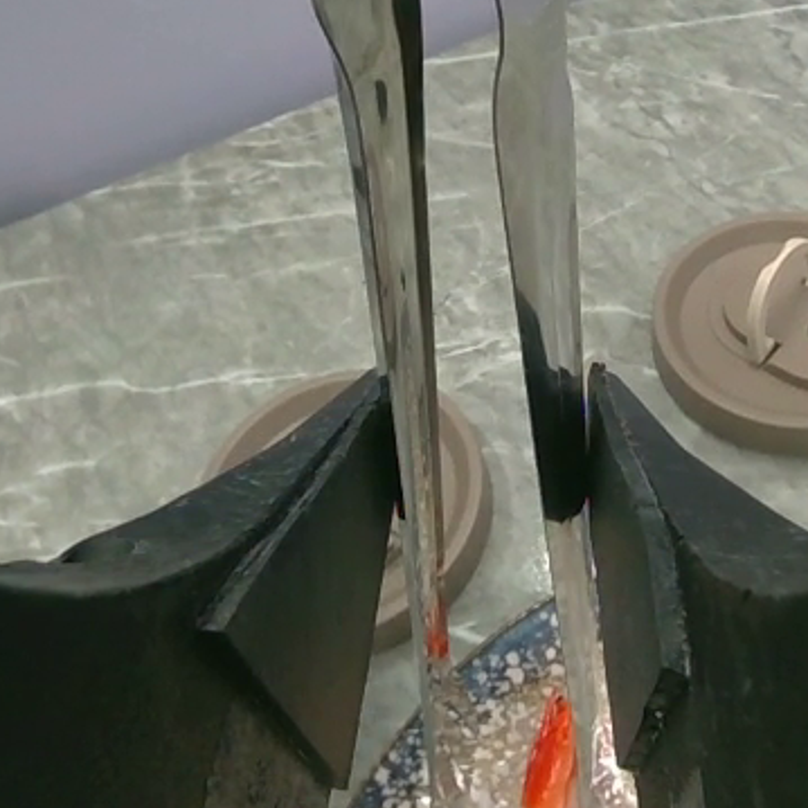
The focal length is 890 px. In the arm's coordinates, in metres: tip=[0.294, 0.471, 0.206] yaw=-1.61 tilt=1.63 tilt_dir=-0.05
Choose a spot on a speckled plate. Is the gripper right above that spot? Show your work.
Speckled plate: at (512, 676)
Where the gripper would land: (489, 393)
Error right in the image ≈ -0.024 m (measured parallel to the ground, though from here the point appears right of the landing spot)
Error up in the image ≈ 0.015 m (measured parallel to the ground, though from here the point appears below the landing spot)
Image right, in the arm's axes = (cos(yaw), sin(yaw)) = (cos(-1.61), sin(-1.61)) = (-0.039, -0.999)
Image up, in the arm's axes = (-sin(yaw), cos(yaw)) = (0.999, -0.039)
Move = error right · image right + error up · image up = -0.024 · (-0.039, -0.999) + 0.015 · (0.999, -0.039) = (0.016, 0.023) m
Target = tip + move = (0.294, 0.471) + (0.016, 0.023) = (0.310, 0.494) m
Distance to move = √(0.016² + 0.023²) = 0.028 m
Lined up (within 0.02 m)? 0.028 ≥ 0.02, so no
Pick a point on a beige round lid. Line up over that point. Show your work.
Beige round lid: at (797, 327)
Where the gripper would land: (489, 393)
Error right in the image ≈ 0.092 m
Error up in the image ≈ 0.147 m
Image right, in the arm's axes = (cos(yaw), sin(yaw)) = (cos(-1.61), sin(-1.61)) = (-0.039, -0.999)
Image up, in the arm's axes = (-sin(yaw), cos(yaw)) = (0.999, -0.039)
Move = error right · image right + error up · image up = 0.092 · (-0.039, -0.999) + 0.147 · (0.999, -0.039) = (0.143, -0.098) m
Target = tip + move = (0.294, 0.471) + (0.143, -0.098) = (0.437, 0.373) m
Distance to move = √(0.143² + (-0.098)²) = 0.173 m
Lined up before the move (within 0.02 m)? 0.173 ≥ 0.02, so no
